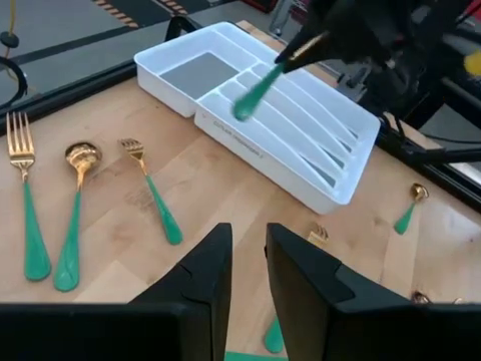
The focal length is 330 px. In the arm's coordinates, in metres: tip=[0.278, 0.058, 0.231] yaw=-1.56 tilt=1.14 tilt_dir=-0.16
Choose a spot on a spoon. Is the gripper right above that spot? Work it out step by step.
Spoon: at (77, 210)
Going straight down, the gripper lands: below the image
Error right in the image ~ -0.094 m
Error up in the image ~ 0.162 m
Image right, in the arm's axes = (cos(yaw), sin(yaw)) = (cos(-1.56), sin(-1.56)) = (0.011, -1.000)
Image up, in the arm's axes = (-sin(yaw), cos(yaw)) = (1.000, 0.011)
Move = error right * image right + error up * image up = -0.094 * (0.011, -1.000) + 0.162 * (1.000, 0.011) = (0.161, 0.096) m
Goal = tip + move = (0.278, 0.058) + (0.161, 0.096) = (0.439, 0.154) m
Length of the move = sqrt(0.161**2 + 0.096**2) = 0.187 m
Lined up (within 0.02 m)? 0.187 >= 0.02, so no
